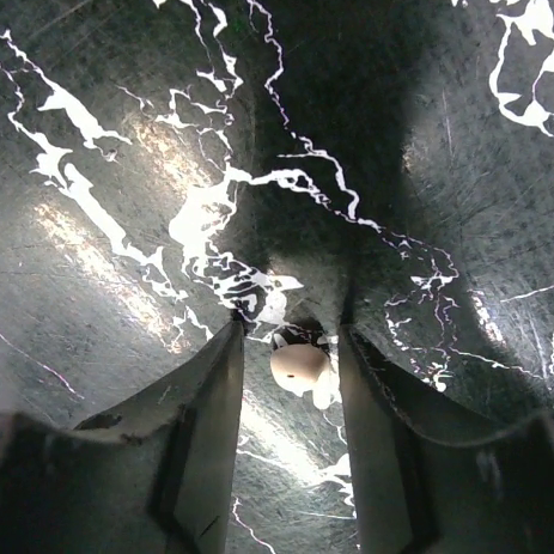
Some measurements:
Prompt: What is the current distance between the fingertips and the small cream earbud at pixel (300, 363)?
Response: 0.011 metres.

